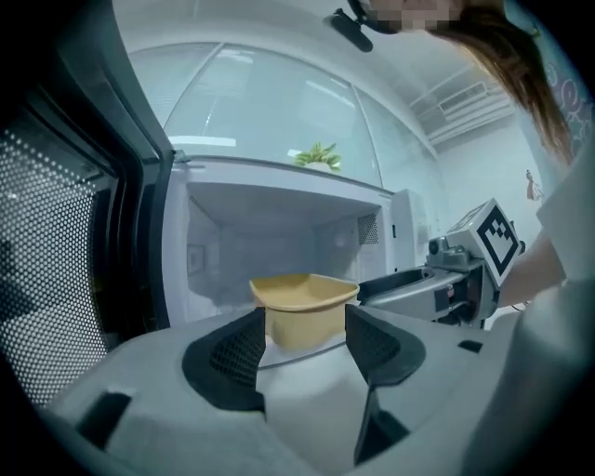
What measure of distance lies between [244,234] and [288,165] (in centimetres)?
26.7

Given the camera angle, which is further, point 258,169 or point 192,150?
point 192,150

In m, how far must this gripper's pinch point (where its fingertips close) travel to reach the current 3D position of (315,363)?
0.116

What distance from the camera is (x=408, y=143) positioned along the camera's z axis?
3.566ft

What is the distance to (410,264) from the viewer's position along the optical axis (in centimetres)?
20.4

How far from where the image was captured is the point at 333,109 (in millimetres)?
639

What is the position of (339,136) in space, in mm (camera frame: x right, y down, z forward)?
(197, -533, 621)

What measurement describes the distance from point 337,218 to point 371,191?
4.43 inches

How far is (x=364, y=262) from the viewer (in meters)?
0.254

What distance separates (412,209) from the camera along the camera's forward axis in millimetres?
205

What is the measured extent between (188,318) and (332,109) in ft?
3.392

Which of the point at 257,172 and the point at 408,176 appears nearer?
the point at 257,172

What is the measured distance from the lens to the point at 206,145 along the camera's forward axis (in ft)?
1.203

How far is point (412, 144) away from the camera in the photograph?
44.87 inches

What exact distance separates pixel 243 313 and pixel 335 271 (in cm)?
28.8

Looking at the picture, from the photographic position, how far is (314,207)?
223mm

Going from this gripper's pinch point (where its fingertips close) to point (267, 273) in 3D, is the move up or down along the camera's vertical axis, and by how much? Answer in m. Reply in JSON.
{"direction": "down", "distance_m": 0.047}

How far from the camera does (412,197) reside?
8.22 inches

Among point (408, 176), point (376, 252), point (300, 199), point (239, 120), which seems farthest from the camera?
point (408, 176)

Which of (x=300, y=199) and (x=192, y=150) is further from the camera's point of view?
(x=192, y=150)

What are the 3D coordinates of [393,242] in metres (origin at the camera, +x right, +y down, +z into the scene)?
(0.162, 0.006, 0.222)

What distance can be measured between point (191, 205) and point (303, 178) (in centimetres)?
13.4

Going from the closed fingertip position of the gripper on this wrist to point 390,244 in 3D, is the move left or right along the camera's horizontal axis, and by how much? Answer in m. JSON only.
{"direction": "right", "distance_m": 0.144}

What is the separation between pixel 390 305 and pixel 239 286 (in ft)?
1.163

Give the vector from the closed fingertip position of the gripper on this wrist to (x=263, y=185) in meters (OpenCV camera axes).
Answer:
(-0.048, -0.110, 0.031)

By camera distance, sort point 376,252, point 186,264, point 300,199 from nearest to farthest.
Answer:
point 186,264
point 300,199
point 376,252

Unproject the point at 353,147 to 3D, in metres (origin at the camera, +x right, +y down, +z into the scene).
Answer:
(0.280, -0.494, 0.654)
